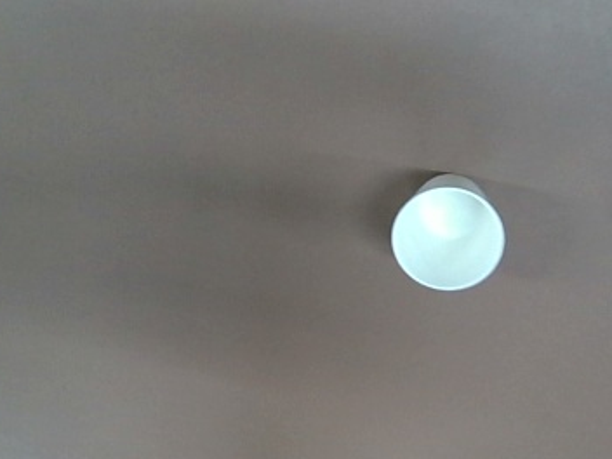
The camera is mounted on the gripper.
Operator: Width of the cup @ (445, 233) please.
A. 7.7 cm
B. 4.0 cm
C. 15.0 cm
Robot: A
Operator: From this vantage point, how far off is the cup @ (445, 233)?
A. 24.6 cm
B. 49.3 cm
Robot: B
